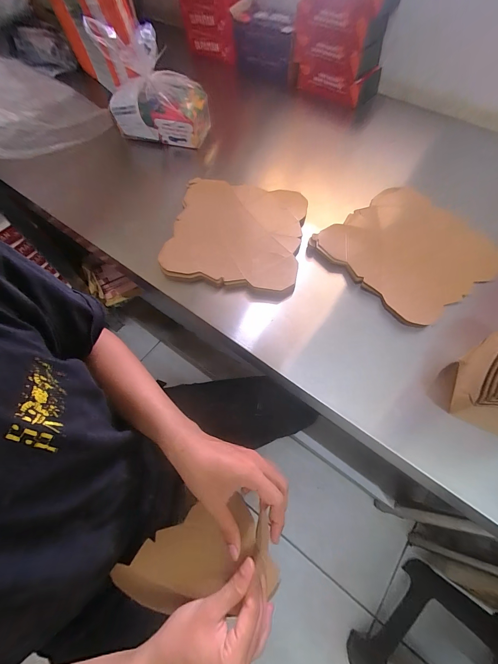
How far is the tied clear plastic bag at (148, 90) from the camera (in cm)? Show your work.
Opposite edges: (84, 16), (198, 148)
Actual size ≈ 37.2 cm
Apparent size = sqrt((198 - 84)^2 + (148 - 16)^2) = 174 px
Focal length ≈ 290 px
Depth = focal length * actual size / apparent size = 290 * 37.2 / 174 = 62.0 cm
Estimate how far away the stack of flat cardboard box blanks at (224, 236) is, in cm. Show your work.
Opposite edges: (159, 252), (297, 274)
Actual size ≈ 25.9 cm
Apparent size = sqrt((297 - 159)^2 + (274 - 252)^2) = 140 px
Depth = focal length * actual size / apparent size = 290 * 25.9 / 140 = 53.6 cm
